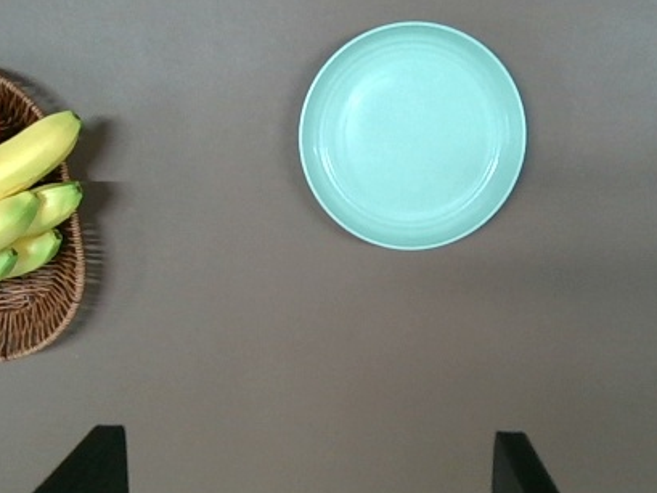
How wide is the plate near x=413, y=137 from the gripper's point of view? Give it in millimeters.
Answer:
200 mm
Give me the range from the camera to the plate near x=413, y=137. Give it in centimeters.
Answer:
56.6 cm
